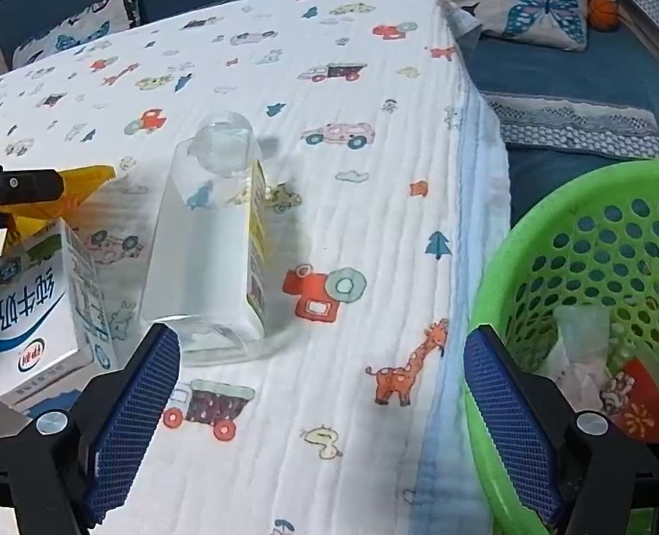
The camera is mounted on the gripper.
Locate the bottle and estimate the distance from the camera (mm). column 208, row 245, 214 mm
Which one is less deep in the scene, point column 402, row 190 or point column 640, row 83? It's point column 402, row 190.
